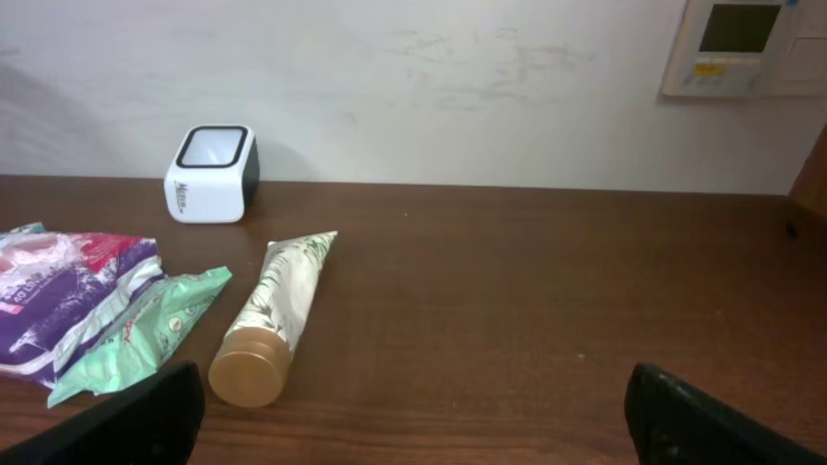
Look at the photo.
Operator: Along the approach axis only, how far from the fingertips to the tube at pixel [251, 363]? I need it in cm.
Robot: 13.6cm
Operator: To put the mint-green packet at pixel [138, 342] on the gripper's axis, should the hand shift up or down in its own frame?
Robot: down
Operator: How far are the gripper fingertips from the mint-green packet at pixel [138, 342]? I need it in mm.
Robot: 263mm
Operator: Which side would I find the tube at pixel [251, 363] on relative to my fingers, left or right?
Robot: left
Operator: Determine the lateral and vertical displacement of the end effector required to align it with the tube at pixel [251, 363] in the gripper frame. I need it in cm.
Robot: 10.2cm to the left, 11.8cm down
